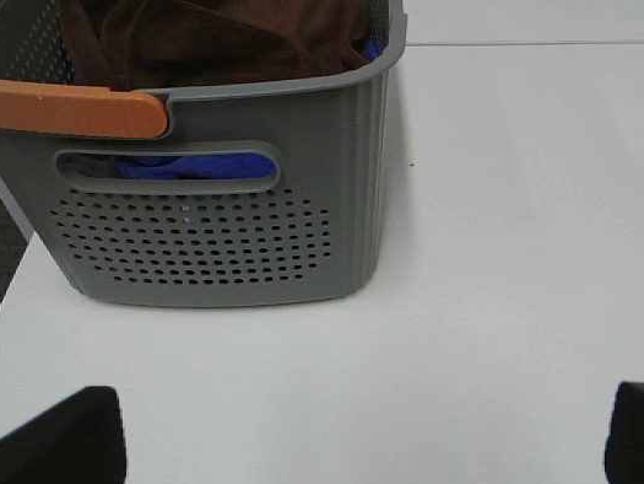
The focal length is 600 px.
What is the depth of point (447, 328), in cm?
43.7
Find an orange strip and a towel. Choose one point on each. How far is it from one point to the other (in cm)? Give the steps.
Orange strip: pixel (69, 107), depth ≈ 29.4 cm
Towel: pixel (210, 36), depth ≈ 45.2 cm
Offset across the image ≈ 9.8 cm
Depth offset = 45.2 - 29.4 = 15.8 cm
Distance = √(offset across the image² + depth offset²) = √(9.8² + 15.8²) = 18.6 cm
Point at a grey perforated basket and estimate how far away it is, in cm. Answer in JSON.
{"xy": [210, 246], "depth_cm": 38.8}
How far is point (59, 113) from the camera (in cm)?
29.8
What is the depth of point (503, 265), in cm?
47.6
